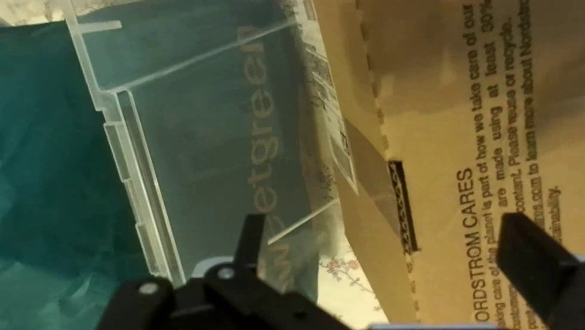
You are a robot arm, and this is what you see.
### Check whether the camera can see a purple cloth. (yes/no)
no

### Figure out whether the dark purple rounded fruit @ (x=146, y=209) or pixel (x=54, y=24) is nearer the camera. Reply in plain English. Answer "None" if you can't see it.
None

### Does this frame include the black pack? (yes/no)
no

